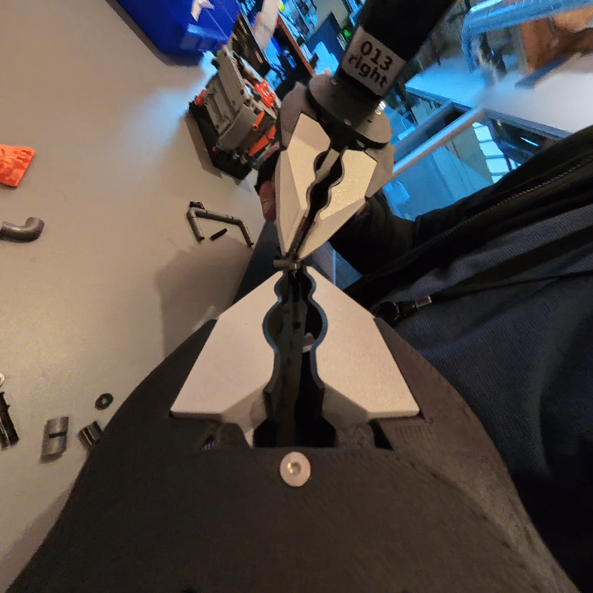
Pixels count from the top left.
Operator: Has the spot at (377, 279) got more than 16 centimeters of space between it and the camera? Return a boolean.
Robot: True
Operator: Has the spot at (284, 153) got more than 30 centimeters of space between it and the camera? Return a boolean.
Robot: False
Operator: Has the spot at (574, 104) got more than 500 centimeters of space between it and the camera? Return a boolean.
Robot: False
Operator: Has the spot at (336, 184) got more than 6.4 centimeters of space between it and the camera? Return a boolean.
Robot: True
Operator: Has the spot at (71, 48) got more than 16 centimeters of space between it and the camera? Return a boolean.
Robot: True
Operator: Has the spot at (45, 202) got more than 10 centimeters of space between it and the camera? Return a boolean.
Robot: True
